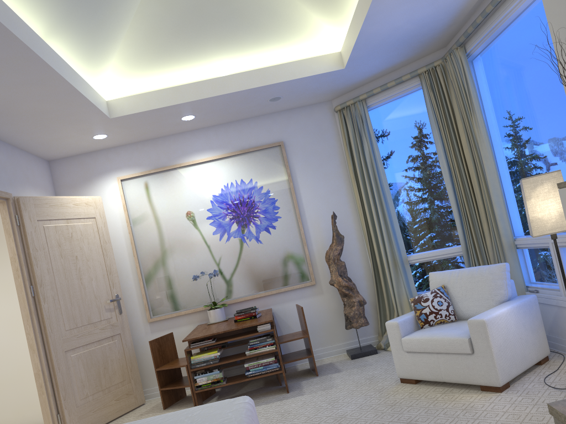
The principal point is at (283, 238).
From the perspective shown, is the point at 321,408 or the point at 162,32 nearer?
the point at 321,408

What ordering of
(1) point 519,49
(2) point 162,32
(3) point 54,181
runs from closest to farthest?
(1) point 519,49 → (2) point 162,32 → (3) point 54,181

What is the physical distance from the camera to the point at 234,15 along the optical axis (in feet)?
12.4

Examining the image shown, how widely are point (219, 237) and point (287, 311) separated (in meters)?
1.00

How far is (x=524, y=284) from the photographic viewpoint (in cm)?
372

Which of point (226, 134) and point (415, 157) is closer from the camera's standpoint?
point (415, 157)

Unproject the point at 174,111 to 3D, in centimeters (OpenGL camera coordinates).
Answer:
(-93, 109, -422)

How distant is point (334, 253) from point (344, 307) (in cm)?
53

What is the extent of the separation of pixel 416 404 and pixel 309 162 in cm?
266

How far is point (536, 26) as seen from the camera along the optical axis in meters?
3.03

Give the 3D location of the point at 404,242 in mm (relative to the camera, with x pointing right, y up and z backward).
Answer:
(1164, -37, -4698)

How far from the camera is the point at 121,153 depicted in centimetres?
486

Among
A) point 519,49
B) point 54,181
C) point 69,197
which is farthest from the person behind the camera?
point 54,181

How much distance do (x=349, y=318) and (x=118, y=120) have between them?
8.83 feet

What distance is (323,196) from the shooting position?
490 cm

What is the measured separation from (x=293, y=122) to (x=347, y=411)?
2888 millimetres

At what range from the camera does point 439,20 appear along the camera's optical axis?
3.55 m

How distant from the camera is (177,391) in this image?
447cm

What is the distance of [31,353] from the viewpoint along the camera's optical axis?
3.84 m

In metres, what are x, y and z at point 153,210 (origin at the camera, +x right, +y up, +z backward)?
(-1.28, 0.28, -4.83)

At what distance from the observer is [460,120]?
13.3 ft

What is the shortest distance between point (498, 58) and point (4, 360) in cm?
507

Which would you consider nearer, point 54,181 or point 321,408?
point 321,408
